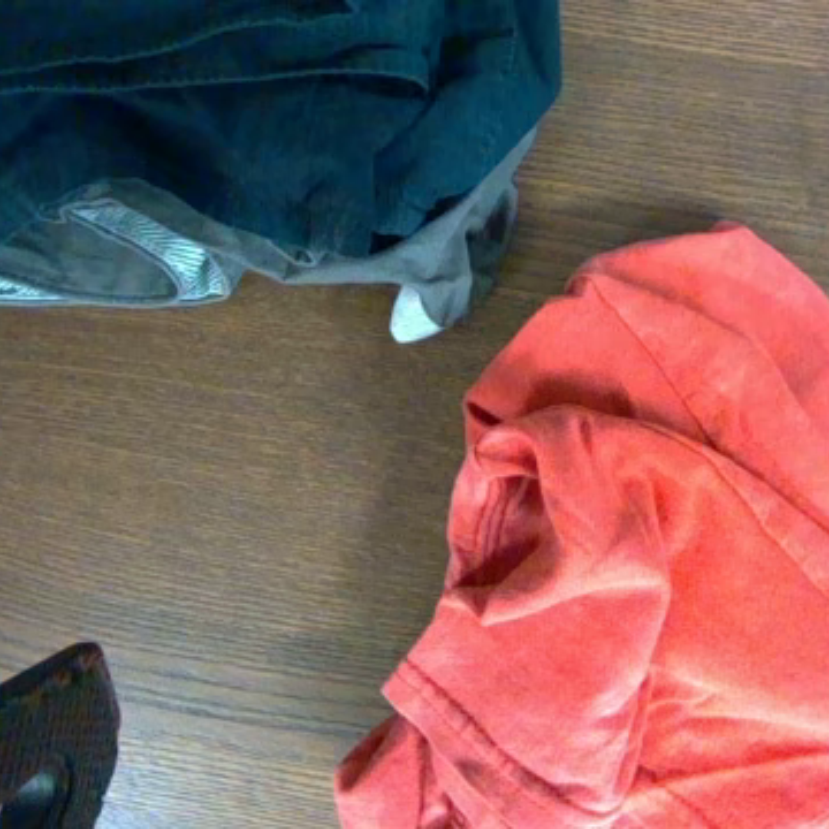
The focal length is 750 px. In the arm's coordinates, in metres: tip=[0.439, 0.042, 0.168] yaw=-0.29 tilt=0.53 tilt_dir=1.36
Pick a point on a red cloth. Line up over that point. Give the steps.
Red cloth: pixel (715, 519)
Going straight down, the gripper lands at: (497, 563)
Offset right in the picture ~ 0.065 m
Offset up in the picture ~ 0.013 m
Picture right, in the arm's axes = (cos(yaw), sin(yaw)) = (cos(-0.29), sin(-0.29)) = (0.958, -0.286)
Picture up, in the arm's axes = (-sin(yaw), cos(yaw)) = (0.286, 0.958)
Move = offset right * picture right + offset up * picture up = 0.065 * (0.958, -0.286) + 0.013 * (0.286, 0.958) = (0.066, -0.006) m
Target = tip + move = (0.439, 0.042) + (0.066, -0.006) = (0.505, 0.036) m
Distance to move = sqrt(0.066**2 + (-0.006)**2) = 0.066 m
Lined up already (within 0.02 m)? 0.066 >= 0.02, so no
